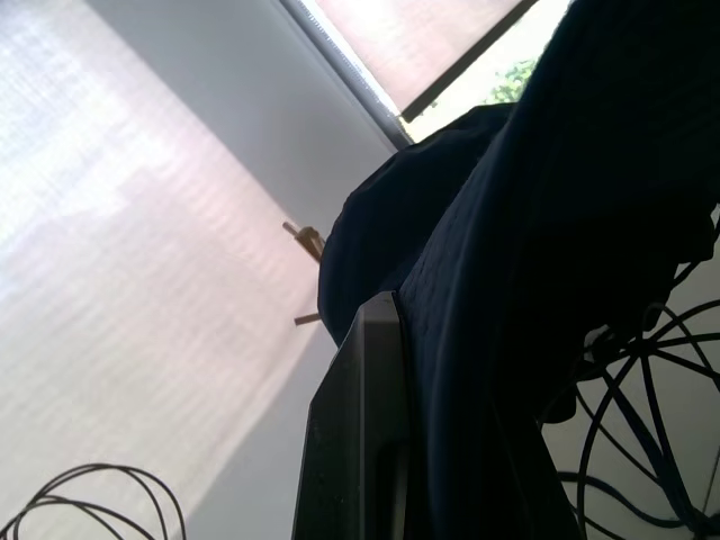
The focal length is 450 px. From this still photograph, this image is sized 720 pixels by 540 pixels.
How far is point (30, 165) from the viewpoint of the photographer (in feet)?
2.295

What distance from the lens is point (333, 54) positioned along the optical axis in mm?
906

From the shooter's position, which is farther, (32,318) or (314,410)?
(32,318)

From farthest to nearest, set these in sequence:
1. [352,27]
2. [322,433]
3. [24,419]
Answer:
[352,27], [24,419], [322,433]

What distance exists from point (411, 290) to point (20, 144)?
847 mm

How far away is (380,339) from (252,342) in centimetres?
76.7

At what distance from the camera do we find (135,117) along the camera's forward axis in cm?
76.3

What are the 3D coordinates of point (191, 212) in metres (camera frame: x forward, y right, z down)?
(0.791, -0.301, -0.107)

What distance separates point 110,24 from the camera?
751mm

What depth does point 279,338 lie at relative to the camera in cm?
82.6

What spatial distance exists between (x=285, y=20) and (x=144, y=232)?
0.504 meters

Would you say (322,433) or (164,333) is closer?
(322,433)

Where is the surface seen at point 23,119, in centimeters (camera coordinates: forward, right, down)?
(69.9, -53.8, -24.3)

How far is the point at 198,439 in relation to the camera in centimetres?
75.2

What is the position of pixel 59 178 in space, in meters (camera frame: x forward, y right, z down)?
(0.714, -0.489, -0.153)

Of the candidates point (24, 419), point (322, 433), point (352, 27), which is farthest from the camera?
point (352, 27)

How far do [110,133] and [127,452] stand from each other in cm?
53.0

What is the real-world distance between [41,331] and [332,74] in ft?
2.317

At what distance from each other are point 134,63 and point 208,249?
13.61 inches

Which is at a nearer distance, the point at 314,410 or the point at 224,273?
the point at 314,410

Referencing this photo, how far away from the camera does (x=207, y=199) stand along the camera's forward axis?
80.2 centimetres

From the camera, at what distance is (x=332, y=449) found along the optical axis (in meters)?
0.062

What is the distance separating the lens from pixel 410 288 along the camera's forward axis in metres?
0.087
